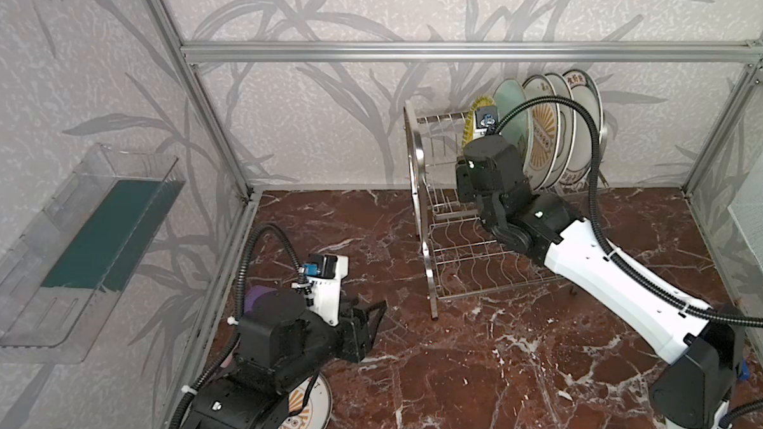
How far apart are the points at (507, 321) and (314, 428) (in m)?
0.431
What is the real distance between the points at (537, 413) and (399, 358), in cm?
28.5
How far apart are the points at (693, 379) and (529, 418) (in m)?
0.447
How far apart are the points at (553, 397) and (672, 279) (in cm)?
41.6
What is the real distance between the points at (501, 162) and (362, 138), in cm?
67.4
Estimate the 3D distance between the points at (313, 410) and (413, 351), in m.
0.218
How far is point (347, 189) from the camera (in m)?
1.241
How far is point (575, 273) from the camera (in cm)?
55.3
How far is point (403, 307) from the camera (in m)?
1.010
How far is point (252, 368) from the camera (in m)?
0.507
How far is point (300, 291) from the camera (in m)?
0.580
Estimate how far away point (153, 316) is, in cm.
91.1
